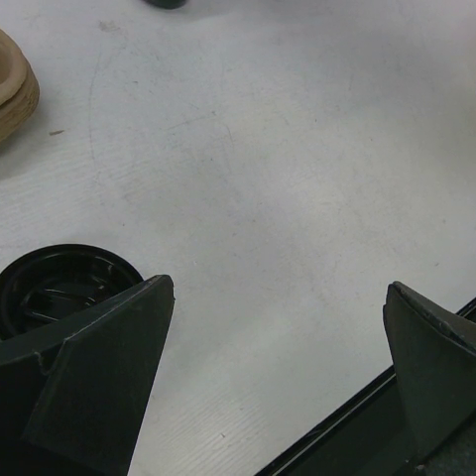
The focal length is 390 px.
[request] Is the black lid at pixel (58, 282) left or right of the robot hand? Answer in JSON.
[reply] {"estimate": "left"}
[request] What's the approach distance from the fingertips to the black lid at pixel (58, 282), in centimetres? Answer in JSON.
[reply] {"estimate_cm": 6.1}
